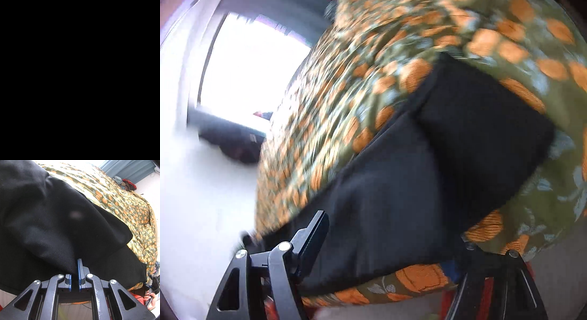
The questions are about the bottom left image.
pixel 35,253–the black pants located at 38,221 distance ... 4.6 cm
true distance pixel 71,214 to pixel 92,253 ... 8.0 cm
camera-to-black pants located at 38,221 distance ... 9.8 cm
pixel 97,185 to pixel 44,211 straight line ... 43.5 cm
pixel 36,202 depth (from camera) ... 10.1 cm
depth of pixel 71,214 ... 12.5 cm
